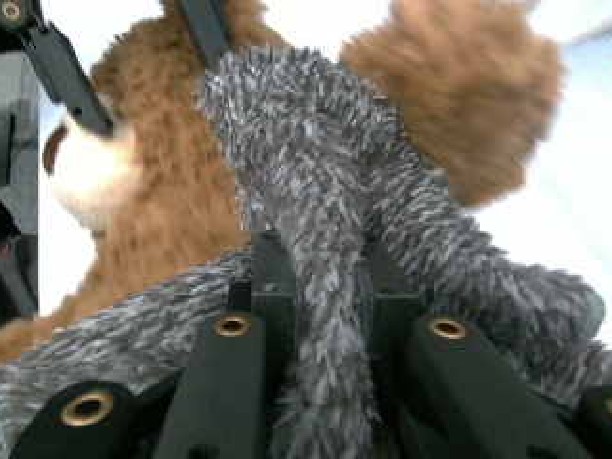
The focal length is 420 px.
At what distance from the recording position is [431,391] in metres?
0.064

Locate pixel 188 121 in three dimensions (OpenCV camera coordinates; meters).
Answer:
(-0.044, -0.040, 0.152)

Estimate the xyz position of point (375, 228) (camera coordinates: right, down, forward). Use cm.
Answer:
(1.7, 0.0, 10.3)

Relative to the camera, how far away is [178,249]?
0.130m

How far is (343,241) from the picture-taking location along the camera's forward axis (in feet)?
0.281

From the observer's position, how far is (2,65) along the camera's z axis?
55.63 inches

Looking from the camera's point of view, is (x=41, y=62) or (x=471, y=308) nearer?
(x=471, y=308)

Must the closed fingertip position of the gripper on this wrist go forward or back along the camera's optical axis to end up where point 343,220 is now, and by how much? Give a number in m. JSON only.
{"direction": "back", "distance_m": 0.025}

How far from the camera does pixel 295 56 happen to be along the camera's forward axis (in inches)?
5.06

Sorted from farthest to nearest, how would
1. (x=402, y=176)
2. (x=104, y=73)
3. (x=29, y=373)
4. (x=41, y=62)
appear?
(x=104, y=73) > (x=41, y=62) > (x=402, y=176) > (x=29, y=373)

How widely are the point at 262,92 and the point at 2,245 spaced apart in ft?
1.298

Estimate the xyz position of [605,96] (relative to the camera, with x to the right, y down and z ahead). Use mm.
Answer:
(181, -81, 267)

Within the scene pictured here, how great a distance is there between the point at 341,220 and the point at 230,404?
0.046m

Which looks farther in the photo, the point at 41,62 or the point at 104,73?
the point at 104,73

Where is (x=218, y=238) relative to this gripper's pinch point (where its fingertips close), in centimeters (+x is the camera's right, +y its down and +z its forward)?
(-2.7, -0.6, 1.4)

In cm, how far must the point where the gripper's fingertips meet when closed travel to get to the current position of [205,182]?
5.0

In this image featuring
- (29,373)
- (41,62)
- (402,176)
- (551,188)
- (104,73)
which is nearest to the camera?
(29,373)

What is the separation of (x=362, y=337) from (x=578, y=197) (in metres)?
0.211

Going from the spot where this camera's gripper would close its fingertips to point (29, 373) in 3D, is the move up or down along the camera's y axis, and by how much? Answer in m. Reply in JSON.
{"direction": "down", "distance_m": 0.020}

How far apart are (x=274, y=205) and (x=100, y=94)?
0.343 ft

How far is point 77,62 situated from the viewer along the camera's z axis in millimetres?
135

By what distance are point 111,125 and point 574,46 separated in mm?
298

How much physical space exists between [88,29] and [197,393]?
0.384 m

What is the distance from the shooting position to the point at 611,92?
0.269 meters

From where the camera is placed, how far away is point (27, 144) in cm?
121.7

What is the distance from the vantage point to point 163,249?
13.2 cm

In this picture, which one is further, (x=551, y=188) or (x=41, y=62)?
(x=551, y=188)
